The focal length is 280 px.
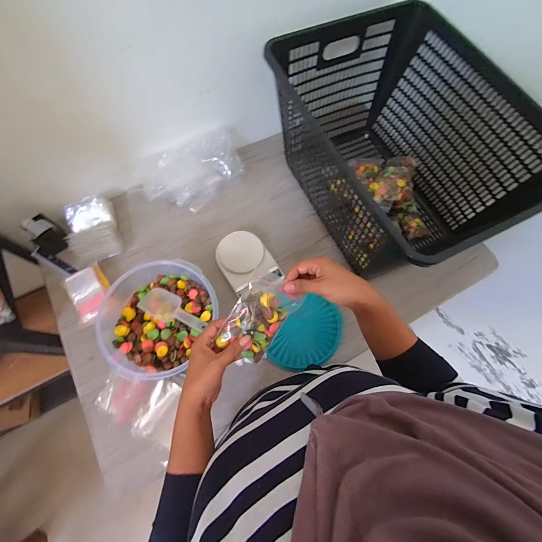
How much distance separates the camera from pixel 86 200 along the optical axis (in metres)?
0.698

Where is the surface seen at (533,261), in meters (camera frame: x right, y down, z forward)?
(0.661, -0.025, 0.700)

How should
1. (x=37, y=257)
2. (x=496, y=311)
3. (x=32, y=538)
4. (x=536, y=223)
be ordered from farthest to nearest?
(x=32, y=538) > (x=496, y=311) > (x=37, y=257) > (x=536, y=223)

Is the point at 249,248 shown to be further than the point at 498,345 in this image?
No

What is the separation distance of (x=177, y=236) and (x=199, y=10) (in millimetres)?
574

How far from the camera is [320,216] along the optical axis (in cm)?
77.4

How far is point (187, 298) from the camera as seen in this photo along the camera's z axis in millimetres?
564

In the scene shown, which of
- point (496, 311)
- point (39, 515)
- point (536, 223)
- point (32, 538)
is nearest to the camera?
point (536, 223)

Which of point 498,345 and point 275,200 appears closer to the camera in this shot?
point 275,200

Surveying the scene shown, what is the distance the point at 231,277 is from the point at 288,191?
0.319m

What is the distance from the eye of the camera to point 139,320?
22.06 inches

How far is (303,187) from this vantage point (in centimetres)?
77.0

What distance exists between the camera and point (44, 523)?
116.5 cm

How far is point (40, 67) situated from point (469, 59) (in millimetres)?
905

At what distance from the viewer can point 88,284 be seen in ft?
2.123

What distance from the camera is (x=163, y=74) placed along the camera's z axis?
2.324ft

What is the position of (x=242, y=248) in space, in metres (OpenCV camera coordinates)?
(-0.070, -0.056, 0.687)

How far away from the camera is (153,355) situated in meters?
0.526

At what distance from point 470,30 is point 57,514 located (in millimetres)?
2198

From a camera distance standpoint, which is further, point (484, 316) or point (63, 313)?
point (484, 316)

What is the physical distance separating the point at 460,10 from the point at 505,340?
914 mm

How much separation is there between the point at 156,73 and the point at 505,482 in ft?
3.055

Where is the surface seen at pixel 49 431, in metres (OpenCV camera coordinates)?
(-0.957, 0.694, 1.198)
